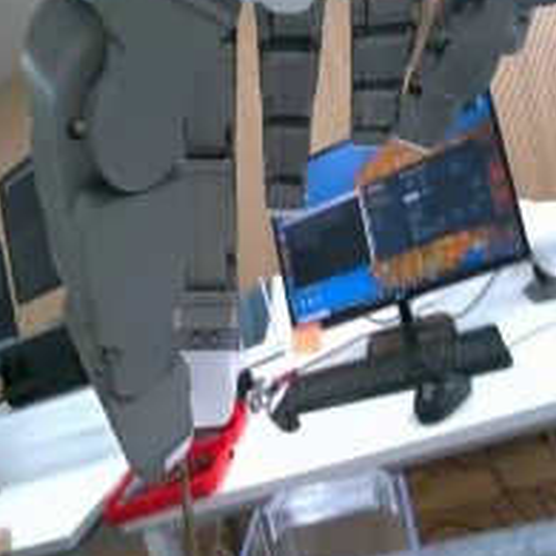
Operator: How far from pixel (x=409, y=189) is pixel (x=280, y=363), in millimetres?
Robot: Approx. 535 millimetres
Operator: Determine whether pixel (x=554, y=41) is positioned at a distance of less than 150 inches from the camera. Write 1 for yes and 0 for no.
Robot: 1
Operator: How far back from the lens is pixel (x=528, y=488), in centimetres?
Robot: Approx. 155 centimetres
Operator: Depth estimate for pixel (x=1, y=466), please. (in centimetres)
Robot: Approx. 104 centimetres
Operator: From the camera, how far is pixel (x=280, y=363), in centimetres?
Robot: Approx. 119 centimetres
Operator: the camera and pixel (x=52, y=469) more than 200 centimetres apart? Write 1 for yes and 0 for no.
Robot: 0
